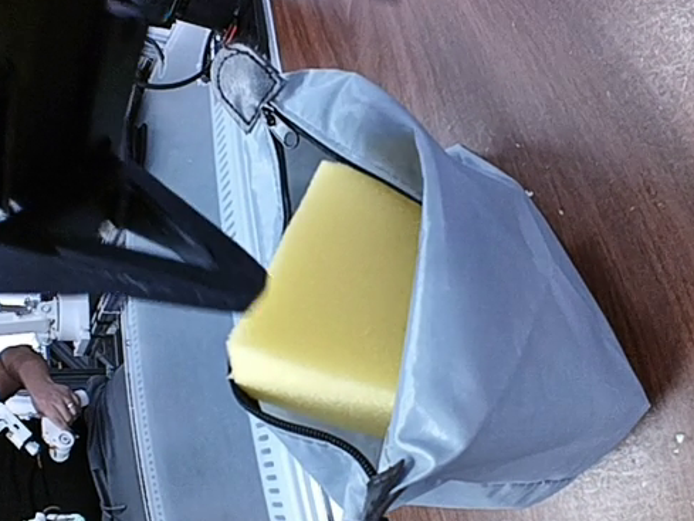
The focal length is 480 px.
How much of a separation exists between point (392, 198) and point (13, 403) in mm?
1040

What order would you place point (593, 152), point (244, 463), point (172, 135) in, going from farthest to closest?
point (172, 135)
point (244, 463)
point (593, 152)

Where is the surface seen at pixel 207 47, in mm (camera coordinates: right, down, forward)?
(-170, -262, 536)

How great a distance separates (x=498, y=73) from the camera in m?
0.219

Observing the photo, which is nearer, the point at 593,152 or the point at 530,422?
the point at 530,422

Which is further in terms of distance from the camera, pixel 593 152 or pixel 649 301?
pixel 593 152

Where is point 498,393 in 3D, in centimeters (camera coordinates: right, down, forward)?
(3.2, 2.8, 9.6)

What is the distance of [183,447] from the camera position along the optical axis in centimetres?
50.4

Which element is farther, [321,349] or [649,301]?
[649,301]

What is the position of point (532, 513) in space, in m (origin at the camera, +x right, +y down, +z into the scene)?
(0.083, 0.112, 0.184)

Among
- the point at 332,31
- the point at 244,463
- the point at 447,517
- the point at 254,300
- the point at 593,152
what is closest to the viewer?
the point at 254,300

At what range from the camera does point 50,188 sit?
0.397 ft

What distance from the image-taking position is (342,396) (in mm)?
120

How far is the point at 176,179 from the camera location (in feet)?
1.865

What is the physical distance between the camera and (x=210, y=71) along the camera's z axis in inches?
20.51

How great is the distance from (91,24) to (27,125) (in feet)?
0.109

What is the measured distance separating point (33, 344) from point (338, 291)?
1.049m

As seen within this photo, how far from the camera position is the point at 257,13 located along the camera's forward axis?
43.3cm

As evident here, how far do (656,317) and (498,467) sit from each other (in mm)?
102

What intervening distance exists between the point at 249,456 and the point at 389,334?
0.308 m

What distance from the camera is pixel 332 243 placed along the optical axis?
5.50 inches

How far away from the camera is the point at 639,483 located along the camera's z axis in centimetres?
14.9

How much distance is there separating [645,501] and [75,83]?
0.245 m
